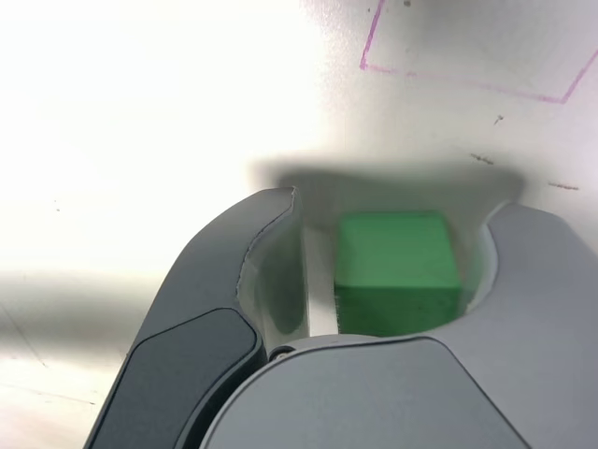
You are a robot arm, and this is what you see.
Query: Measure how much further back the green cube at x=398, y=266 is relative to the surface at x=197, y=321. Use centimeters. Reply in plain English.
Result: The gap is 4.4 cm.
Query: Measure how much further back the surface at x=318, y=211 is relative to the surface at x=419, y=260. Use centimeters. Reply in plain English.
Result: The gap is 3.3 cm.
Query: Measure how much further back the surface at x=65, y=386 is relative to the surface at x=424, y=224. Use centimeters. Reply in plain English.
Result: The gap is 18.0 cm.
